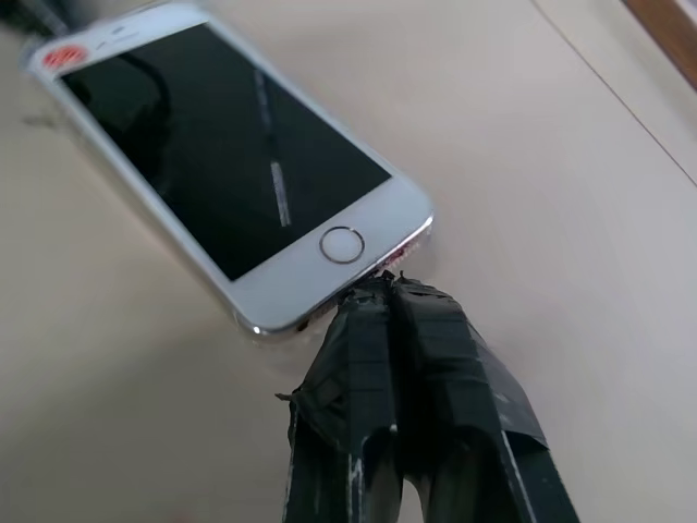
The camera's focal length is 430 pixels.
Confirm or deny: the home button is wider than 1 inch. Answer yes or no. Answer: No
